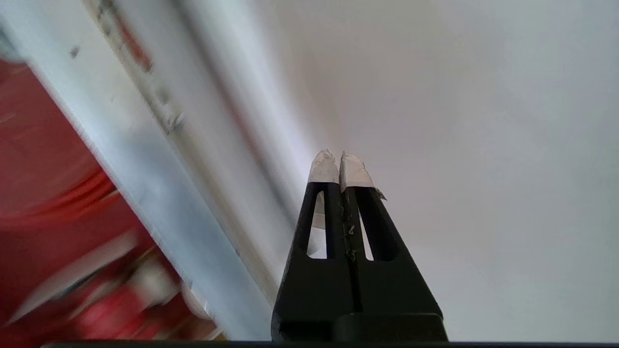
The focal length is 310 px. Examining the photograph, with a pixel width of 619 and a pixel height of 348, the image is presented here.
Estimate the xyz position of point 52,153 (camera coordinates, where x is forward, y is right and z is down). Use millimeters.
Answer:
(538, -444, -35)

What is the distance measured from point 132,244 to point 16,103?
330mm

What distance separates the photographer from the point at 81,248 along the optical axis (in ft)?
2.13

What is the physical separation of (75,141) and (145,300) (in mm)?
336

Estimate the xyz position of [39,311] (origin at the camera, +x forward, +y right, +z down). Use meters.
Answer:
(0.626, -0.542, 0.276)

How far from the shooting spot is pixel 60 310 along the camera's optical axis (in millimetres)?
629

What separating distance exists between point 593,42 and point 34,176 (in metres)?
0.77

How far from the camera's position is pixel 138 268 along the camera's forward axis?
65.6 centimetres

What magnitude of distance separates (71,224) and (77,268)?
94mm

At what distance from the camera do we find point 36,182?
536 mm

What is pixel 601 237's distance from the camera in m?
0.34

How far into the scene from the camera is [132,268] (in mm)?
651

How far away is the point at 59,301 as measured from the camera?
0.63 metres

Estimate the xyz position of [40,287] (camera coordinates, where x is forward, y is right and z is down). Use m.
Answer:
(0.626, -0.540, 0.228)

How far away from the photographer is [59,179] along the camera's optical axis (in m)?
0.55

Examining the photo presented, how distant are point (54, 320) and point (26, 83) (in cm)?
46.4

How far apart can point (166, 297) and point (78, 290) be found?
0.17 meters

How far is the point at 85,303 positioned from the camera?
24.28 inches
